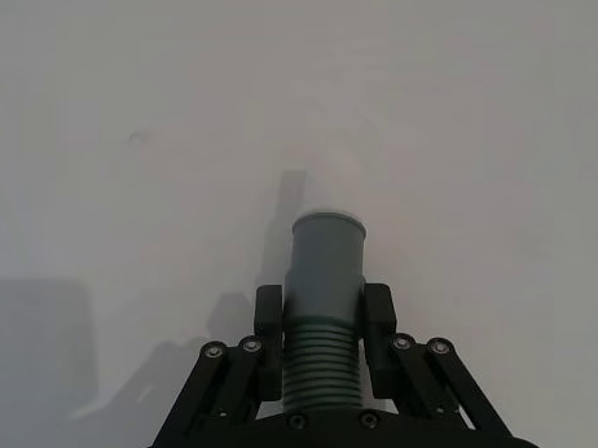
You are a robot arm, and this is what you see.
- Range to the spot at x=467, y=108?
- ~8.5 inches
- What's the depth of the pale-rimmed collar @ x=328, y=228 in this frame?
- ~6.7 inches
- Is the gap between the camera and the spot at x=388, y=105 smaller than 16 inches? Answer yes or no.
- yes
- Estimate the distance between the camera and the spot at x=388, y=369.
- ~5.6 inches
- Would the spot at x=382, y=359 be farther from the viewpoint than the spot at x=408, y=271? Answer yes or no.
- no
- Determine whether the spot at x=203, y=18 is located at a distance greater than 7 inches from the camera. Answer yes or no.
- yes
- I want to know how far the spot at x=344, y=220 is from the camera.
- ~6.8 inches
